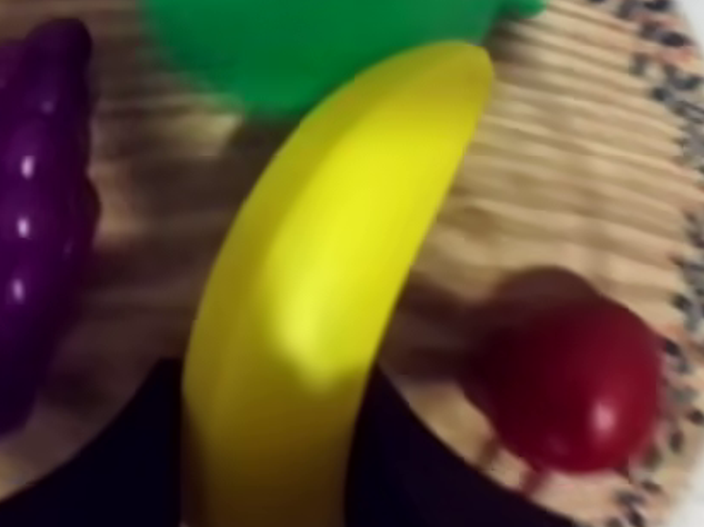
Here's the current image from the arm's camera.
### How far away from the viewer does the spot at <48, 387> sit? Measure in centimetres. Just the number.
16.6

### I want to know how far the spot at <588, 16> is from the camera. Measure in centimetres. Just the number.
16.3

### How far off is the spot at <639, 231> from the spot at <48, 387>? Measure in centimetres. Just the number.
16.9

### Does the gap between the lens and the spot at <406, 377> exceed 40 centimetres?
no

